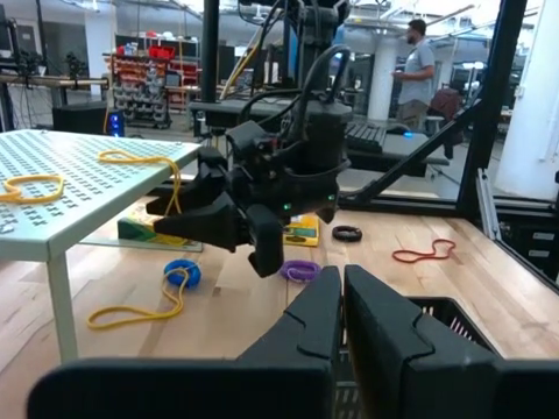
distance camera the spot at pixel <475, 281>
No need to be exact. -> 511 mm
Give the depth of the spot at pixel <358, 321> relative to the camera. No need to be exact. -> 87 mm
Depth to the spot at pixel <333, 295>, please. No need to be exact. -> 83 mm
